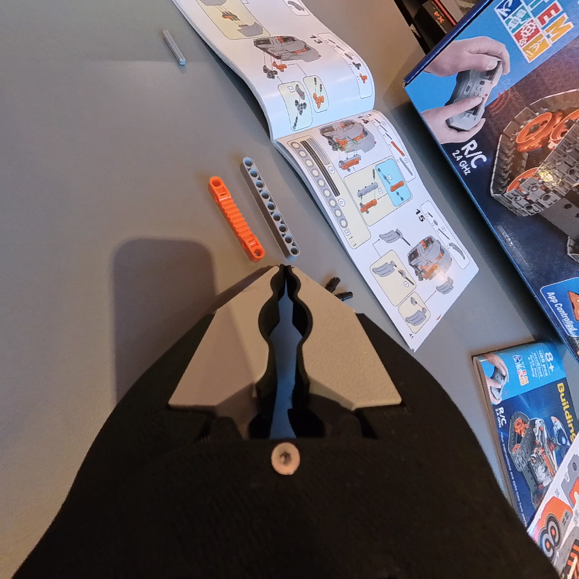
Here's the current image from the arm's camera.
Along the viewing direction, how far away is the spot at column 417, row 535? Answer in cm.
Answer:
4.1 cm.
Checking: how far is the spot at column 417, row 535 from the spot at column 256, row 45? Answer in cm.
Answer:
26.7 cm.
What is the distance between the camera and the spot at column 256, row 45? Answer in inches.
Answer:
7.1 in.
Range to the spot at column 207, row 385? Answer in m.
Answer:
0.069 m.
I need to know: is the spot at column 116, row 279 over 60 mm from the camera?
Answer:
Yes.
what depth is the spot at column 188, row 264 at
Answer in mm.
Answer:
134 mm.
